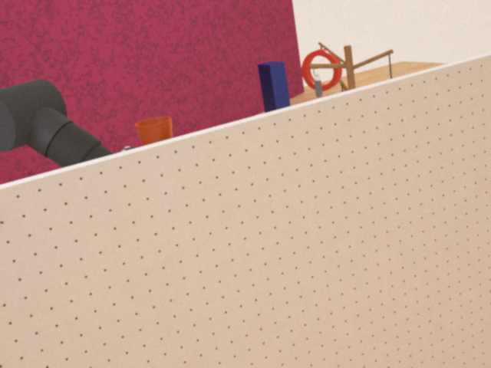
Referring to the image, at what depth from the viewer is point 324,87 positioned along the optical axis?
4.941ft

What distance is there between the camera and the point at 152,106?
457.8 centimetres

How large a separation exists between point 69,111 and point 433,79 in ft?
10.949

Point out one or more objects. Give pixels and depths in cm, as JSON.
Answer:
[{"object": "cup", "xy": [154, 130], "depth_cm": 134.3}]

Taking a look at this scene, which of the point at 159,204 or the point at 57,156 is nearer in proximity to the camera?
the point at 159,204

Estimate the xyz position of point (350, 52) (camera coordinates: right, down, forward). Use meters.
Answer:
(0.241, -0.301, 1.372)

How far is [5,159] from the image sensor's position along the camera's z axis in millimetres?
3606

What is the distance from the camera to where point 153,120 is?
1.415 meters

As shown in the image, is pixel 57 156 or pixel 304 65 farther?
pixel 304 65

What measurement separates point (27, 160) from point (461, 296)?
3.161 meters

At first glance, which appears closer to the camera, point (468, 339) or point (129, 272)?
point (129, 272)

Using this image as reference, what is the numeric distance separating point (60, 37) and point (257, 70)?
2.234m

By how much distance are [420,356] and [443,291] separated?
129 mm

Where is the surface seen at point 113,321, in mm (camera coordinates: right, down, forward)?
(-180, 187, 813)

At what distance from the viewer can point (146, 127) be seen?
1339mm

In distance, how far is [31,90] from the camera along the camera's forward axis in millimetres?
896

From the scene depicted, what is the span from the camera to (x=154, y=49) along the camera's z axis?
14.978ft

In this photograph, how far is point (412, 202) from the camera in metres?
1.018
